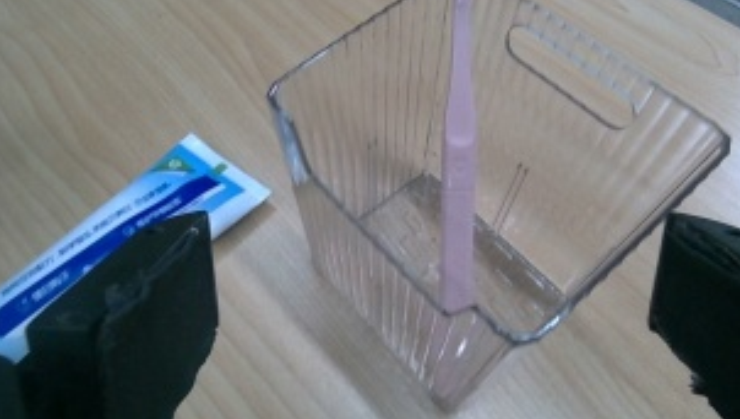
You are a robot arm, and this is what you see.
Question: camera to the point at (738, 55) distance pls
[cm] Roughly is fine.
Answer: Around 34 cm.

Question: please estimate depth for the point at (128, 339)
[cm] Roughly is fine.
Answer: It's 7 cm away.

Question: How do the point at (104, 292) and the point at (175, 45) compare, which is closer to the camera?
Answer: The point at (104, 292) is nearer.

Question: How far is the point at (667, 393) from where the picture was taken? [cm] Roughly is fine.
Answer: Its depth is about 22 cm.

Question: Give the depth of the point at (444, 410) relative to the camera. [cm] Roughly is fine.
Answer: The depth is 22 cm.

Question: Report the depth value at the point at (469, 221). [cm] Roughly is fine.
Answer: 20 cm or so.

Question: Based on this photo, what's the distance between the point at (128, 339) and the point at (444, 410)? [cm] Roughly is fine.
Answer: Around 17 cm, point to point.

